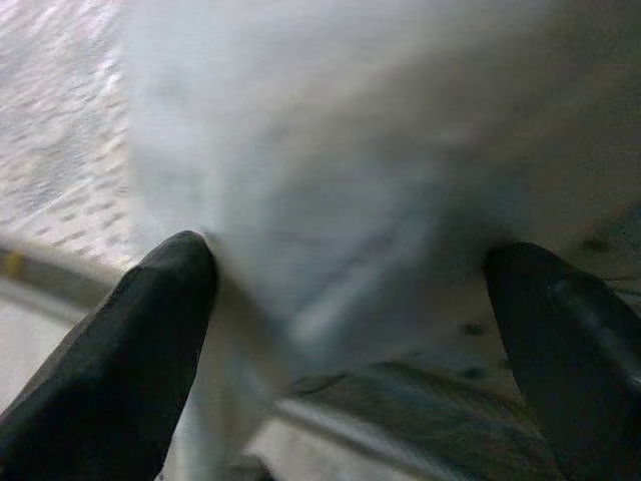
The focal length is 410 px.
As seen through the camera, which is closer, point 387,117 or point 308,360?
point 387,117

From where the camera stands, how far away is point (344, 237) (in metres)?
0.075

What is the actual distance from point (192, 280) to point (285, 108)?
0.120 feet

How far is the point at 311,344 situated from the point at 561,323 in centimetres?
4.9

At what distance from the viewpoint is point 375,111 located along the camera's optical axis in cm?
6.4

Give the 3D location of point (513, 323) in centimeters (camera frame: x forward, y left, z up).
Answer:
(8.1, -3.8, -1.7)

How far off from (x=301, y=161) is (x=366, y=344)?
44mm

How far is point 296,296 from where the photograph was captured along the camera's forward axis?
0.275 feet

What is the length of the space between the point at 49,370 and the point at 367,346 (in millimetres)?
60

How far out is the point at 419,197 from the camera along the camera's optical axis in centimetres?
7.1

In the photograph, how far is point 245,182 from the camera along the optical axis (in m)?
0.082

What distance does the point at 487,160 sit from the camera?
73 mm

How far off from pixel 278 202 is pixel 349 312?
0.026m

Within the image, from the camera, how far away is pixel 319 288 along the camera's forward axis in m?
0.081

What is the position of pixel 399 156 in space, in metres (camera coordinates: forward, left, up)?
(0.066, -0.013, 0.013)

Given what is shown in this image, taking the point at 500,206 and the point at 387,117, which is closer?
the point at 387,117

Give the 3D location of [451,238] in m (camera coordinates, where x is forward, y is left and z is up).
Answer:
(0.080, -0.026, 0.000)

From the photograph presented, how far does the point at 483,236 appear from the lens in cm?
8.5

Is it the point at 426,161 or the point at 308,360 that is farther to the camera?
the point at 308,360

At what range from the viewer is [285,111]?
2.84 inches

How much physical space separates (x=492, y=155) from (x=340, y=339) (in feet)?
0.158
